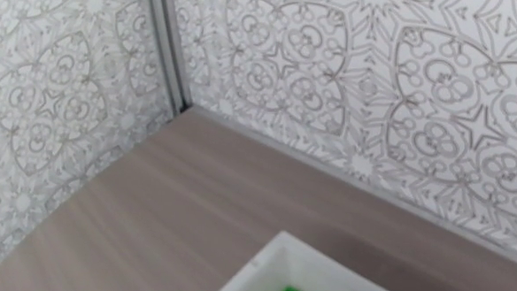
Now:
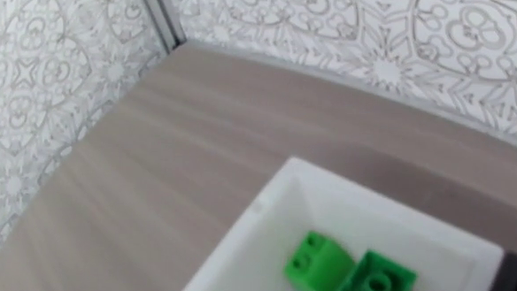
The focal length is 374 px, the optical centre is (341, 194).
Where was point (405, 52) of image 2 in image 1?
[378, 152]
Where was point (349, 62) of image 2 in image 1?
[332, 153]
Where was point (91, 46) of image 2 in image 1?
[110, 93]
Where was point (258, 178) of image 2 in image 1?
[251, 241]
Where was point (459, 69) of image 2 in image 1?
[419, 170]
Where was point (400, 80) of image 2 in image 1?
[371, 173]
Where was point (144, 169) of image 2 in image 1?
[153, 217]
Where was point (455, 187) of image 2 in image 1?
[404, 264]
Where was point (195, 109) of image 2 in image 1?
[200, 173]
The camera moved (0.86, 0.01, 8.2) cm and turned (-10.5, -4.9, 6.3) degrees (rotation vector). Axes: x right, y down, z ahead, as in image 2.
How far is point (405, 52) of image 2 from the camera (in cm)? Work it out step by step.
In image 1: (378, 152)
Lens distortion: too large to triangulate
Depth ~ 31.9 cm
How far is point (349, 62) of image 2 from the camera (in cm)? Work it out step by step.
In image 1: (332, 153)
Lens distortion: too large to triangulate
Depth ~ 36.8 cm
